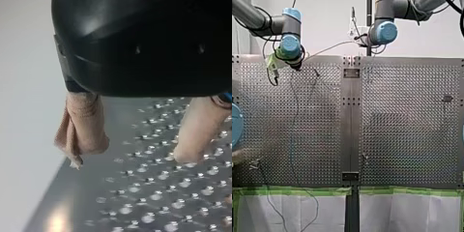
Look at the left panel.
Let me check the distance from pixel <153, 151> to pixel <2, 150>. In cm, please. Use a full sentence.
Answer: Pixel <153, 151> and pixel <2, 150> are 14.2 cm apart.
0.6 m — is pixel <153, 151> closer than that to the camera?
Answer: Yes.
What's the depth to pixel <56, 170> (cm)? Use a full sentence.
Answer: Pixel <56, 170> sits 26.5 cm from the camera.
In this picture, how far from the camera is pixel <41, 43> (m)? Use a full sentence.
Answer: Pixel <41, 43> has a depth from the camera of 0.369 m.
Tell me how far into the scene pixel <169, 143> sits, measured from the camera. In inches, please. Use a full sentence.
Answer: From the lens, pixel <169, 143> is about 10.8 in away.
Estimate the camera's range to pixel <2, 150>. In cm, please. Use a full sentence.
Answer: Pixel <2, 150> lies at roughly 28.2 cm from the camera.
